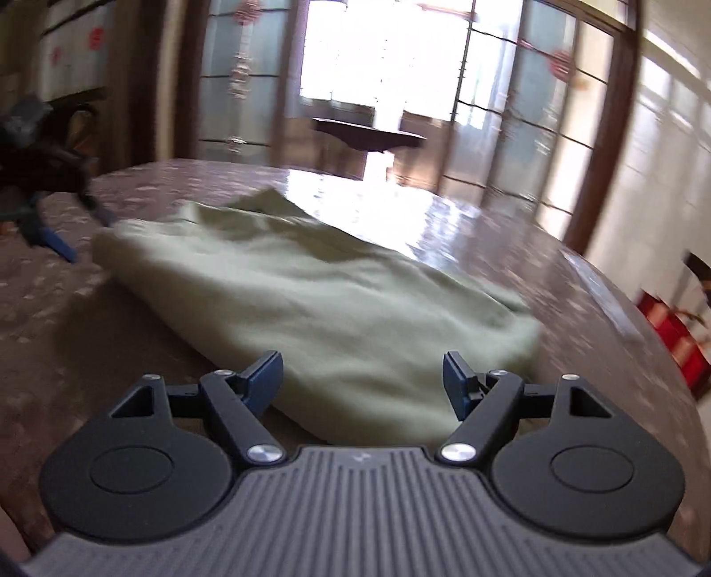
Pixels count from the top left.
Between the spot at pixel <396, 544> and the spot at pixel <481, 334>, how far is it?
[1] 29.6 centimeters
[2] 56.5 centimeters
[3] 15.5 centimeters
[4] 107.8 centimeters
[1]
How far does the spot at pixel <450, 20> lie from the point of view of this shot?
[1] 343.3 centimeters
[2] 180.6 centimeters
[2]
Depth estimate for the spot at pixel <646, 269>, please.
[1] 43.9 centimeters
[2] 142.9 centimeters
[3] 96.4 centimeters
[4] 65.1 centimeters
[2]
